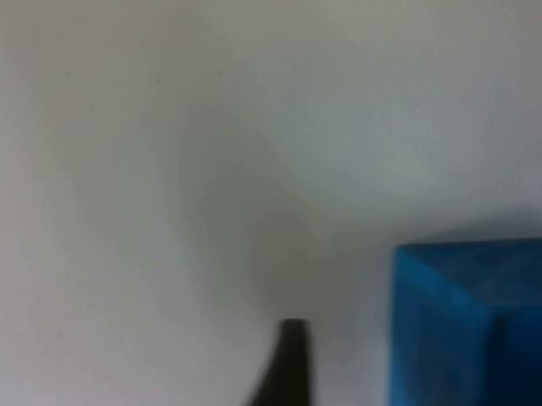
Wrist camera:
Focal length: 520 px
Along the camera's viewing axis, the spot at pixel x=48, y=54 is 12.0 centimetres out.
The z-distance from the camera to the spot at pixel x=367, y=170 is 13.0 centimetres.
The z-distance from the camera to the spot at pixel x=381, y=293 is 13.5 centimetres.
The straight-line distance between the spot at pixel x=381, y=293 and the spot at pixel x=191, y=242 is 5.0 centimetres.
